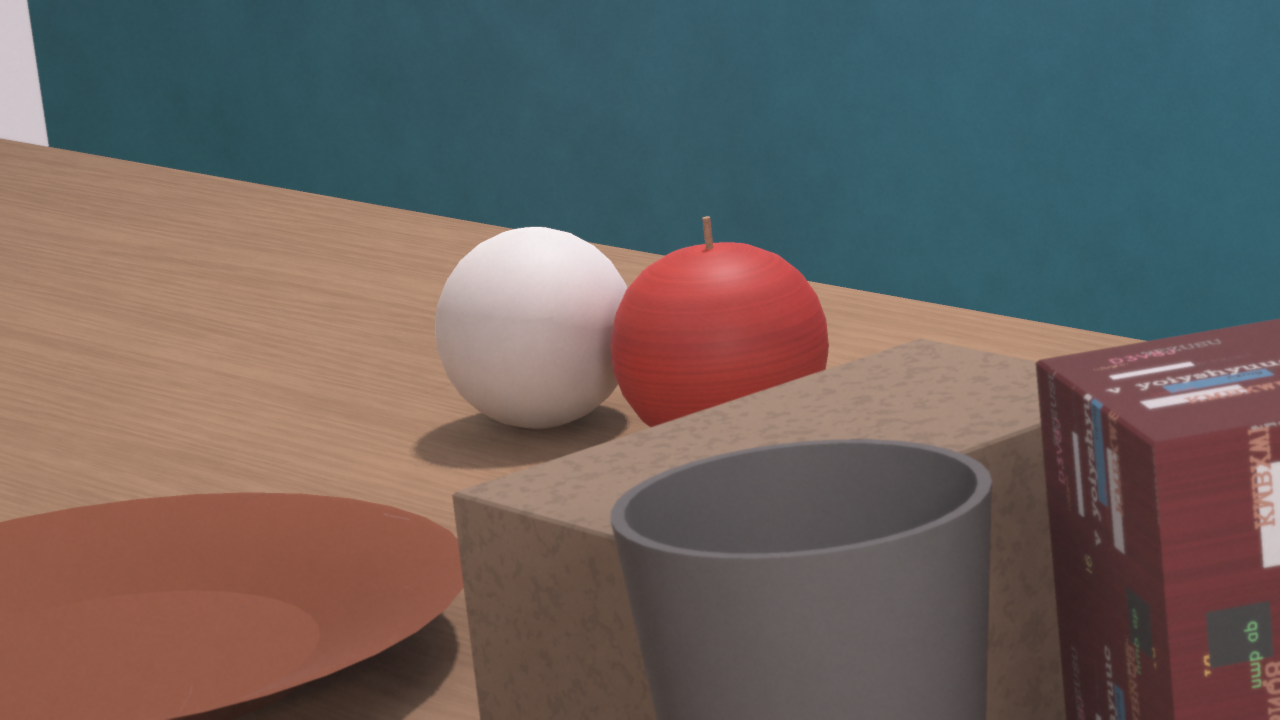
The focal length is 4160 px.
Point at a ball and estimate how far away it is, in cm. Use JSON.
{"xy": [530, 327], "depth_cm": 134.8}
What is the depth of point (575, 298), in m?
1.35
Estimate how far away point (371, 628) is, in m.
1.17
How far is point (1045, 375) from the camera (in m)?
0.91
